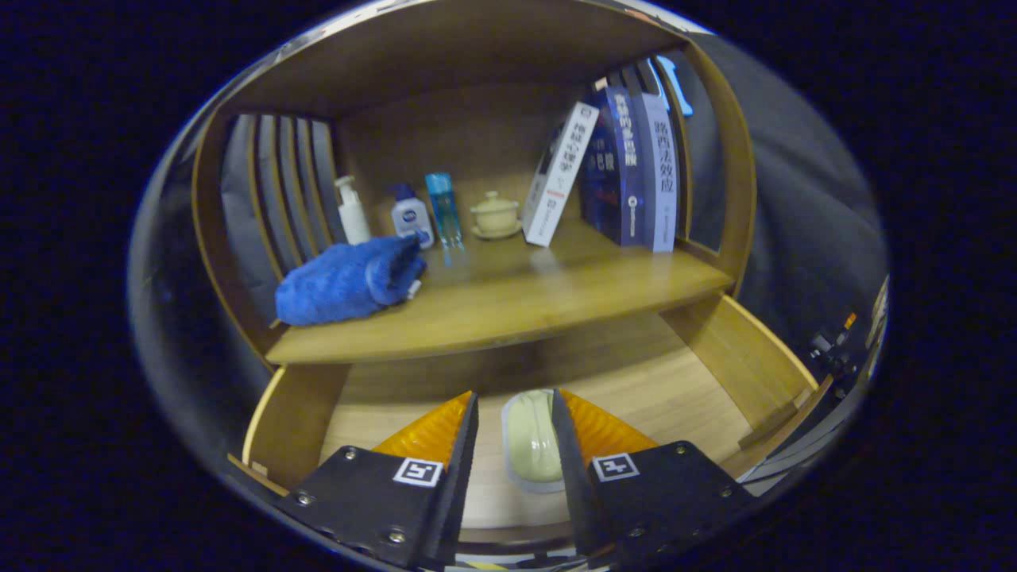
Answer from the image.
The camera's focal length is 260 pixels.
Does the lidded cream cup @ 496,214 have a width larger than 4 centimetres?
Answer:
Yes
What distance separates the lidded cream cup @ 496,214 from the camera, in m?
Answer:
0.372 metres from the camera.
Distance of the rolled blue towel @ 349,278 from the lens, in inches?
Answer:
I'd estimate 8.4 inches.
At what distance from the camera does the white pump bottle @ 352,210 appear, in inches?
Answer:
Looks like 13.6 inches.
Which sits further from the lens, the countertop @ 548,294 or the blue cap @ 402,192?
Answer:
The blue cap is farther.
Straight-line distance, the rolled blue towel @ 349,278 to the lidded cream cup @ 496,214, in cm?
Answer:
The distance is about 23.8 centimetres.
